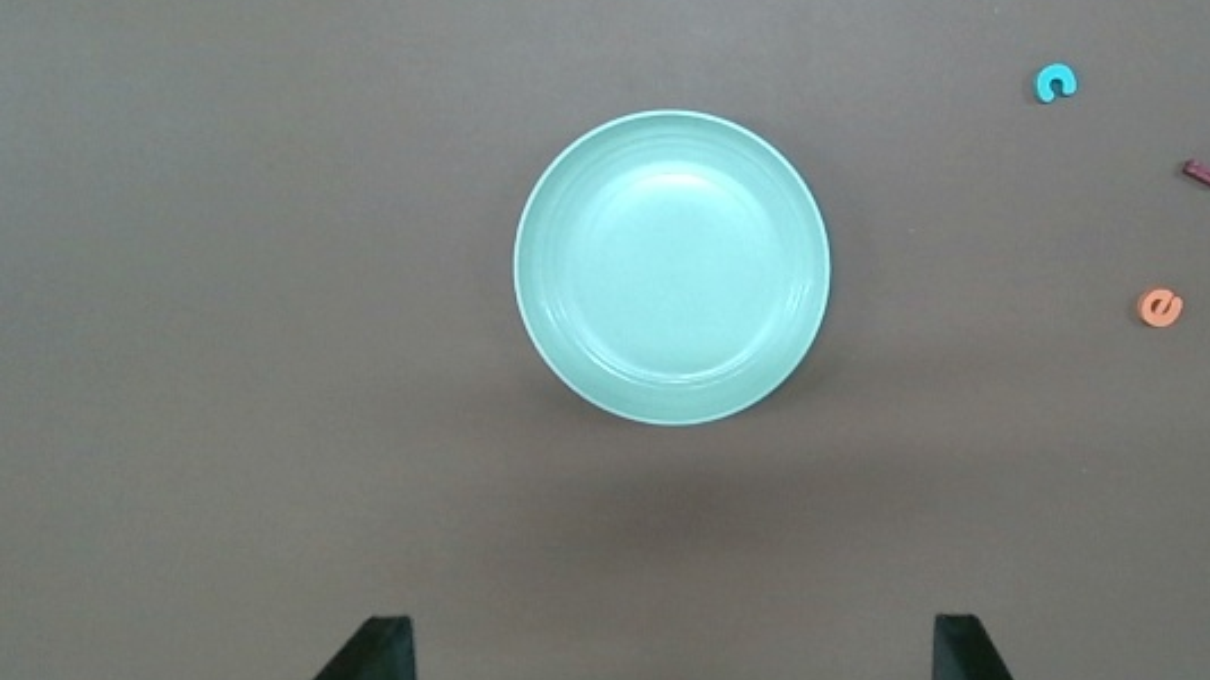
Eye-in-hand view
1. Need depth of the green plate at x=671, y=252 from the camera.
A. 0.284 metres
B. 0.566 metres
B
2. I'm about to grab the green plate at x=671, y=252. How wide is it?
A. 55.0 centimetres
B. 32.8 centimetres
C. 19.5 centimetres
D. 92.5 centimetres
C
